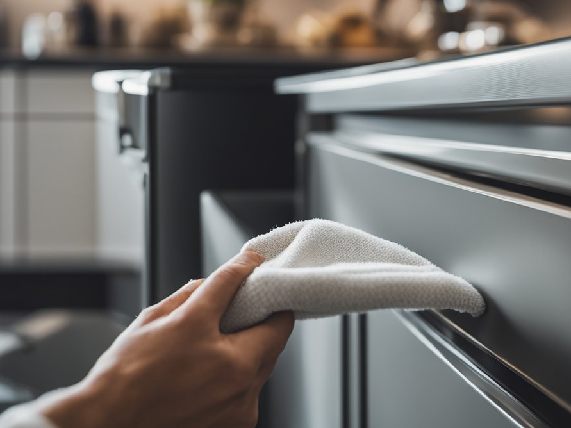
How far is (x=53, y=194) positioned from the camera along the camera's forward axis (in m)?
2.62

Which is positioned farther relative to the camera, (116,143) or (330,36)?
(330,36)

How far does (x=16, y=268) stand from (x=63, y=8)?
1.12 m

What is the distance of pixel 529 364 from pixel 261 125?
0.59 metres

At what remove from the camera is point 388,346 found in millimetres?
480

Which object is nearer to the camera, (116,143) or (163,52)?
(116,143)

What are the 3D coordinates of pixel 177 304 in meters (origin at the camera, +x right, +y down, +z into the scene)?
(-0.05, 0.04, 0.38)

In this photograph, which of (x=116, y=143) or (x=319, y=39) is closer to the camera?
(x=116, y=143)

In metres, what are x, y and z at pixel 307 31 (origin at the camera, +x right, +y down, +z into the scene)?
(0.08, -0.68, 2.98)

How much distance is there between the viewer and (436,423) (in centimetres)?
40

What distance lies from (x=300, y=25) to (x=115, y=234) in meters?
1.22

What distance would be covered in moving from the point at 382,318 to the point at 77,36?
266cm

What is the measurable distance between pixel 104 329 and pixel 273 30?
6.39 ft

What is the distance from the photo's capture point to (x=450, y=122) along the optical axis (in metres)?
0.49

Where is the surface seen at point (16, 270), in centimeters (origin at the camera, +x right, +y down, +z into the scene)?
(-89, 19, 263)

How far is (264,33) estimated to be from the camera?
297 centimetres

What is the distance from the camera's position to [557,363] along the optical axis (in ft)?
1.04

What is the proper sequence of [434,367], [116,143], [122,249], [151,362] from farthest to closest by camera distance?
1. [122,249]
2. [116,143]
3. [434,367]
4. [151,362]

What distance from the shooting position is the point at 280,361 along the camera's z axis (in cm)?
73

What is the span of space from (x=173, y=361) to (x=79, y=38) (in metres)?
2.77

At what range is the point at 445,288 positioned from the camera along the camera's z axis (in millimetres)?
370

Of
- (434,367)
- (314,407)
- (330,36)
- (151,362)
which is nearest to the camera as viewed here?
(151,362)

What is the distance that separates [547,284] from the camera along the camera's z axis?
0.32 metres
